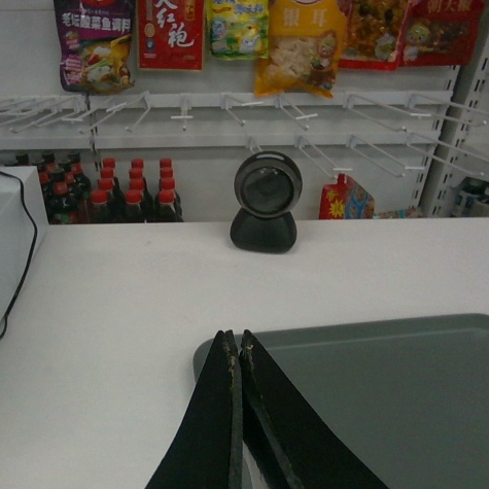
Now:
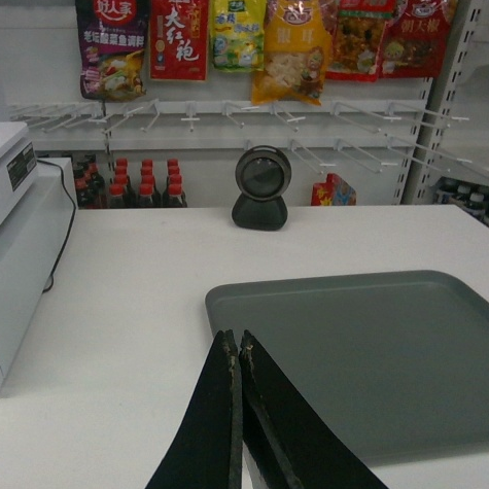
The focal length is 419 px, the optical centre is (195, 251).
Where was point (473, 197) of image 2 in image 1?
out of view
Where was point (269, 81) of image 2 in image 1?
[274, 70]
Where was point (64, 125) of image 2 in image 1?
[43, 121]
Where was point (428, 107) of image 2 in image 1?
[454, 99]
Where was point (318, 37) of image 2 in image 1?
[331, 19]
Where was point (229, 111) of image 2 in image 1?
[228, 105]
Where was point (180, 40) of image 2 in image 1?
[173, 23]
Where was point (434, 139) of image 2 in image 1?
[459, 135]
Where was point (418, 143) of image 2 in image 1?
[441, 140]
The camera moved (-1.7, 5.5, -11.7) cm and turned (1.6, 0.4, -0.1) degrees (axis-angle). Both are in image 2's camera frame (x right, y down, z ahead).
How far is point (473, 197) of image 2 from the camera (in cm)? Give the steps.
In image 1: out of view, so can't triangulate
Depth ≈ 112.2 cm
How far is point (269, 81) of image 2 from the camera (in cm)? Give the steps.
In image 1: (274, 70)
Lens distortion: small
With the camera's turn undone = (274, 70) rotated by (-1.6, -0.4, 0.1) degrees = (270, 84)
Shift in y = 84 − 81 = 3 px, too small to triangulate
Depth ≈ 106.5 cm
